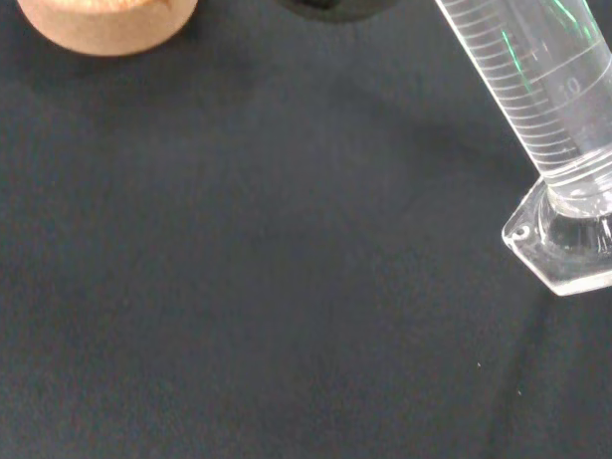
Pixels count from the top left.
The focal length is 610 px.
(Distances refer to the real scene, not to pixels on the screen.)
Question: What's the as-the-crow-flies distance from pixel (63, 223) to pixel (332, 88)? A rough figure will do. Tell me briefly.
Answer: I get 5 inches.

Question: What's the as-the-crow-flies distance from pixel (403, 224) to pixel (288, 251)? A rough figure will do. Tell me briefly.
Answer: I get 2 inches.

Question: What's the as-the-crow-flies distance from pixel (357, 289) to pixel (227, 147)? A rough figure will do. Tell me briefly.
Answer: I get 3 inches.

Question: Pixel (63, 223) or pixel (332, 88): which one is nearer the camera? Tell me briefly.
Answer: Pixel (63, 223), I think.

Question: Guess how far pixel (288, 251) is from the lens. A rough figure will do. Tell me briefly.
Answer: It's 10 inches away.

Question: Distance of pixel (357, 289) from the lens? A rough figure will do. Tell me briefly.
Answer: Estimated at 10 inches.

